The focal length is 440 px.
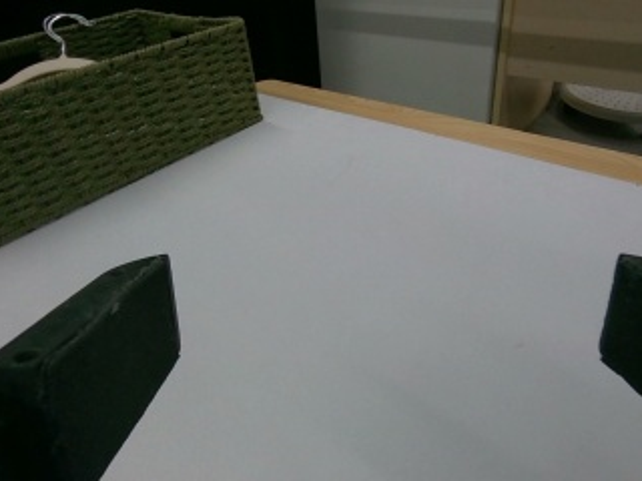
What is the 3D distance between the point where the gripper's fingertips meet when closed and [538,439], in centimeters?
16.1

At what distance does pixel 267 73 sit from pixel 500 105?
804mm

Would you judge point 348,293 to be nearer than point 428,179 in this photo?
Yes

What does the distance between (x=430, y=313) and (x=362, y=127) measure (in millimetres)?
301

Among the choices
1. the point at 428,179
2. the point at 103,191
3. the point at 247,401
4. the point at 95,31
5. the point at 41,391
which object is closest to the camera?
the point at 41,391

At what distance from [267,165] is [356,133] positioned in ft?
0.373

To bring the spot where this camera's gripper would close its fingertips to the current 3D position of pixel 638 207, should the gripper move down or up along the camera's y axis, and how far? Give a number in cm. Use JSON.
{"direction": "up", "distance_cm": 3.3}

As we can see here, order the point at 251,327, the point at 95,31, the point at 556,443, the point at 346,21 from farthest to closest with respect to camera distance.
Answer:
1. the point at 346,21
2. the point at 95,31
3. the point at 251,327
4. the point at 556,443

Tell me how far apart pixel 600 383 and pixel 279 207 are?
281 millimetres

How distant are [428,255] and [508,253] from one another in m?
0.059

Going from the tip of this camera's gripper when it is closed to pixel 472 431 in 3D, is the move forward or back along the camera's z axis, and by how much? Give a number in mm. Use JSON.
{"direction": "forward", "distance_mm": 103}

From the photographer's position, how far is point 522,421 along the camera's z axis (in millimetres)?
215

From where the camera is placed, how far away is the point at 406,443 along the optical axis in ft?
0.708

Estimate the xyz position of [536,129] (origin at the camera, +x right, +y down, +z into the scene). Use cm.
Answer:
(88.2, -45.6, 172.3)

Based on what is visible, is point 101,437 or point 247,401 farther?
point 247,401

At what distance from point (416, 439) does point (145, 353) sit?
0.578 feet

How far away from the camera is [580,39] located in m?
1.216

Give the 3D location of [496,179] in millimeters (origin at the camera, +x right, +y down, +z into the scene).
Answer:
(162, -57, 392)

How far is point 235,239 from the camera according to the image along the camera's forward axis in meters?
0.373

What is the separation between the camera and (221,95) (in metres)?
0.514

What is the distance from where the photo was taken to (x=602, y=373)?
0.228 m

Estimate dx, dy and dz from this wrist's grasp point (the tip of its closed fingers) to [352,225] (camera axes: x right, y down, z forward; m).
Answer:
(0.011, -0.019, 0.255)

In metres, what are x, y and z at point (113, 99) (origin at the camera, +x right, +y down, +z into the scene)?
(-0.201, -0.138, 0.435)

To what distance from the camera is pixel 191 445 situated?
0.233 meters

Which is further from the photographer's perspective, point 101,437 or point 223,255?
point 223,255

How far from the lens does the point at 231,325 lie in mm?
296

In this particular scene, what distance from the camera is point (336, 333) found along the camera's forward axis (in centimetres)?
27.7
